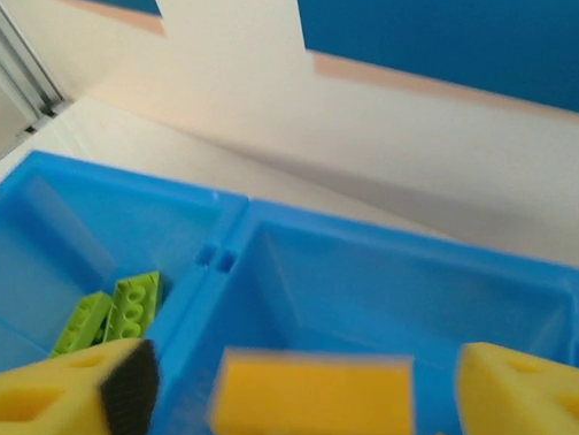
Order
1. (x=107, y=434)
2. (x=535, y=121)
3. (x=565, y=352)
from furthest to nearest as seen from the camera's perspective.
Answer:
1. (x=535, y=121)
2. (x=565, y=352)
3. (x=107, y=434)

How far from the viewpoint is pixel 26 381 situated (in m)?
0.074

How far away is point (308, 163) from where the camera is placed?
35.7cm

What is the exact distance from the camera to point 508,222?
278mm

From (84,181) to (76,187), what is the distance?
0.045 feet

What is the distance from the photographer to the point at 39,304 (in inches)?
11.66

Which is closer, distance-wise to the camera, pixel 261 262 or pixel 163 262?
pixel 261 262

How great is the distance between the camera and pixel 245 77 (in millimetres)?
326

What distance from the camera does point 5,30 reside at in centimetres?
48.3

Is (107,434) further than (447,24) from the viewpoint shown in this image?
No

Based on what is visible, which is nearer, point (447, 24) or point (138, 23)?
point (447, 24)

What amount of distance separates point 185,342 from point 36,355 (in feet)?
0.586

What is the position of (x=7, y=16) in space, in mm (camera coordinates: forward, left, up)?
(477, 301, 214)

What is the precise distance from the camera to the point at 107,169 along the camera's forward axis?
0.831ft

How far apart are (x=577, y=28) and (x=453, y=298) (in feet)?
0.403

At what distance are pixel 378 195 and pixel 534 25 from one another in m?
0.167

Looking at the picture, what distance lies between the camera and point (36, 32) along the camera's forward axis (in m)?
0.469

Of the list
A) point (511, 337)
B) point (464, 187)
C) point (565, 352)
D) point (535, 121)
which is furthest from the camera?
point (464, 187)

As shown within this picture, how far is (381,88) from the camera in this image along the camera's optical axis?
0.850 feet

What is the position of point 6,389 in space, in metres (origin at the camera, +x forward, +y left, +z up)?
(0.072, 0.044, -0.027)

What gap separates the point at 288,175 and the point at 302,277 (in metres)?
0.159

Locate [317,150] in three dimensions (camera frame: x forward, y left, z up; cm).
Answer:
(33.8, -2.1, 5.1)

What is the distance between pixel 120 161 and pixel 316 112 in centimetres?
21.7
